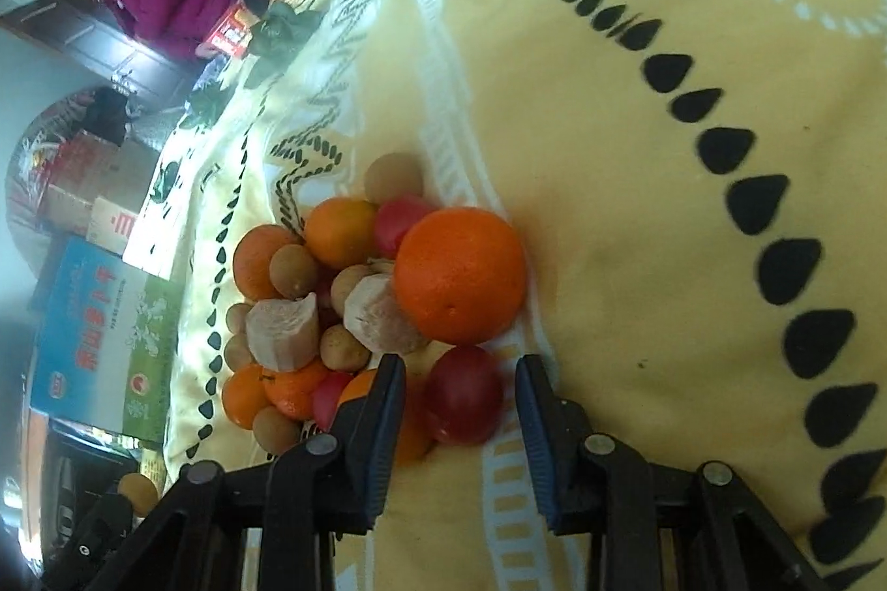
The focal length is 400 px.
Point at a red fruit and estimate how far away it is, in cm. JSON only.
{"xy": [464, 393], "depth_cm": 10.8}
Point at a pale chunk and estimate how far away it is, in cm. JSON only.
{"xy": [376, 316], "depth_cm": 13.3}
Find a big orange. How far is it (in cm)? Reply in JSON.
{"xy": [459, 276], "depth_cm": 10.2}
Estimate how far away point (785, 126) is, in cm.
7.0
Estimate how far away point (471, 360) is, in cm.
11.4
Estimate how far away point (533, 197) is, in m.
0.120
